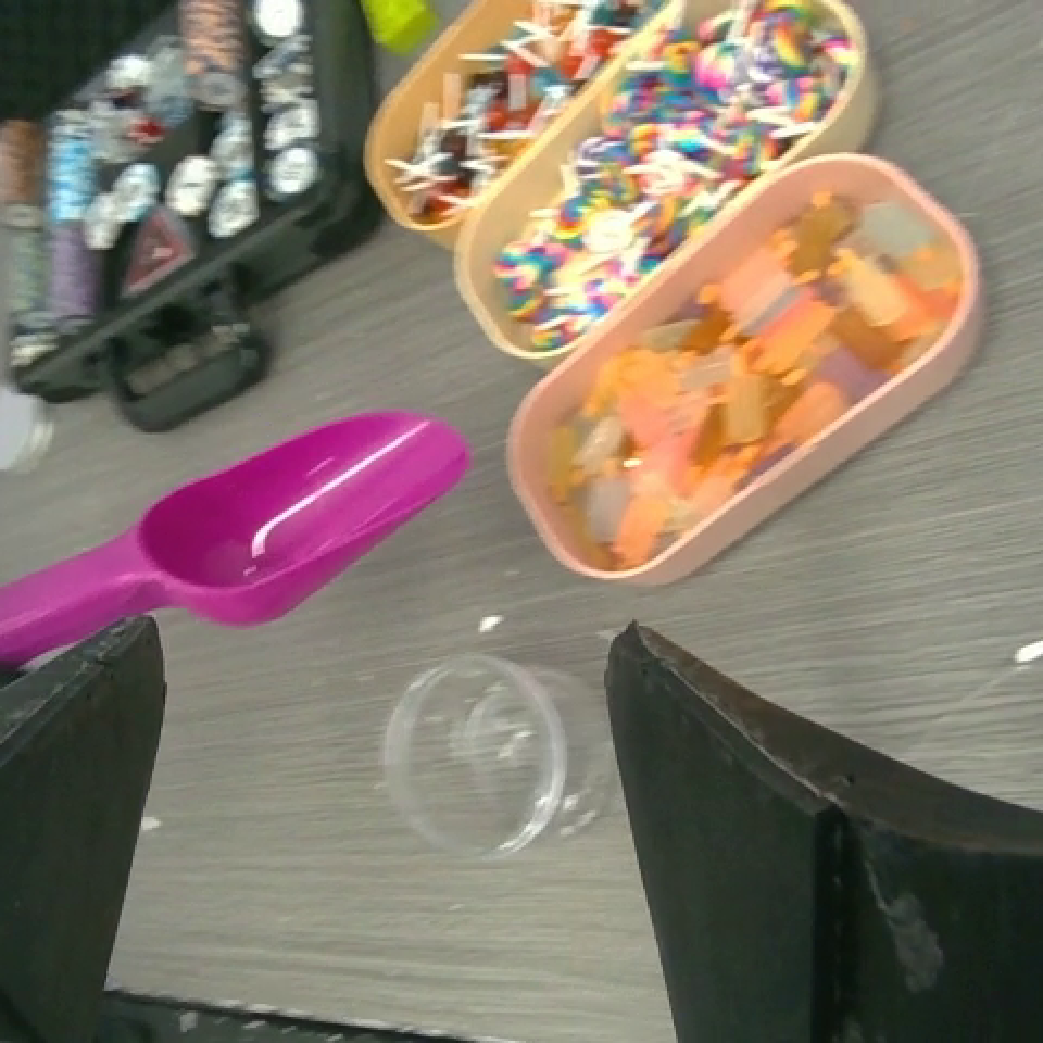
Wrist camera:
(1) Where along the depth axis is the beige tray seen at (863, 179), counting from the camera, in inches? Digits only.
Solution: 13.8
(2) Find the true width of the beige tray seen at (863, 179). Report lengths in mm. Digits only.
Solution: 110
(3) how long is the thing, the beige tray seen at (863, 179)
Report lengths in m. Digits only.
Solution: 0.191
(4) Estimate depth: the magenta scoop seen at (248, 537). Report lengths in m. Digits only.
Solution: 0.346
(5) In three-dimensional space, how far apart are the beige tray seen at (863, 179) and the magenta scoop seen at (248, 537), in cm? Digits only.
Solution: 26.7
